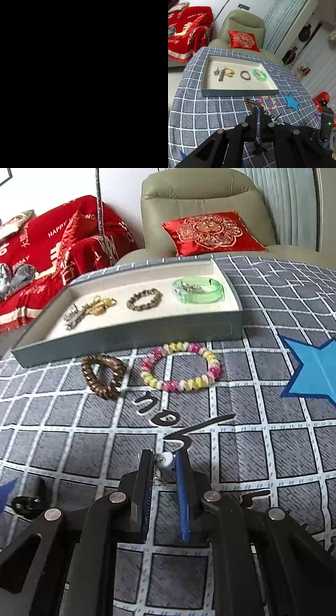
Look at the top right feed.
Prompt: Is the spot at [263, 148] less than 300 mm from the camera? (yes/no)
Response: Yes.

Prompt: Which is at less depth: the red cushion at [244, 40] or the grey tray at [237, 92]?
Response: The grey tray.

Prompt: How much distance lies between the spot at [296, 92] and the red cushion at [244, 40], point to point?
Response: 875 mm.

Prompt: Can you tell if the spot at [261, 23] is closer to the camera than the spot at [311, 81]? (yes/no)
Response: Yes.

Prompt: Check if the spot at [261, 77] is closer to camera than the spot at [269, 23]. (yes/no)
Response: Yes.

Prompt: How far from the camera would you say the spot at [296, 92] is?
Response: 437 mm.

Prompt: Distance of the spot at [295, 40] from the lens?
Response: 1571 mm.

